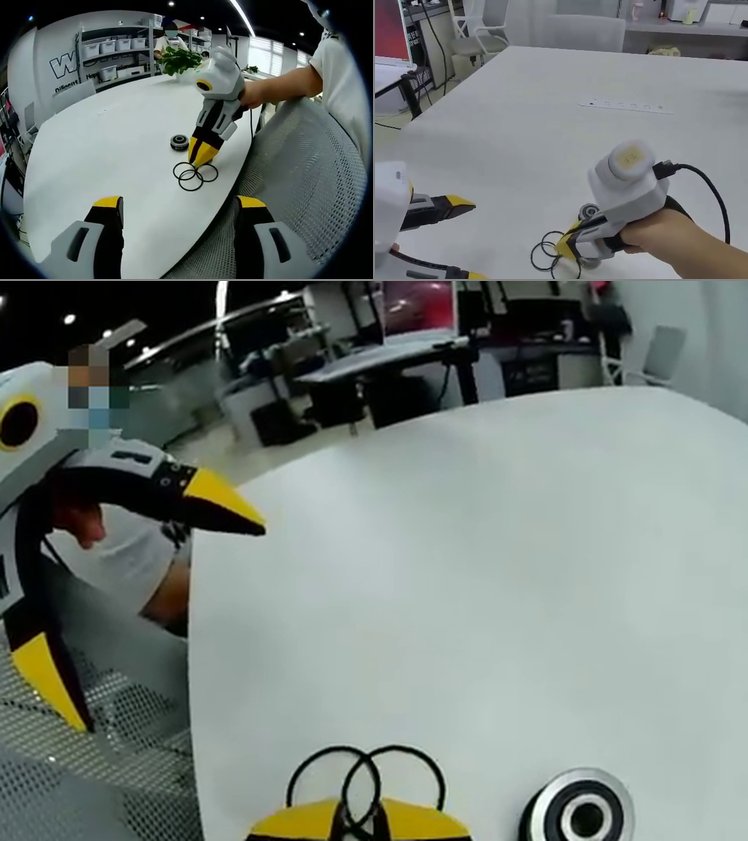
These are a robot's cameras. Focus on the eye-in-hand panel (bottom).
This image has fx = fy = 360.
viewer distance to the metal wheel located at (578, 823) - 8.2 cm
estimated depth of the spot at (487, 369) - 172.5 cm
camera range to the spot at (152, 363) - 387.7 cm
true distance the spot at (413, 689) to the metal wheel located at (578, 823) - 10.1 cm
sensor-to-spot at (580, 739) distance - 12.3 cm
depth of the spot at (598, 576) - 19.8 cm
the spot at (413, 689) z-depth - 16.6 cm
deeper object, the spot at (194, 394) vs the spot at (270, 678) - The spot at (194, 394)
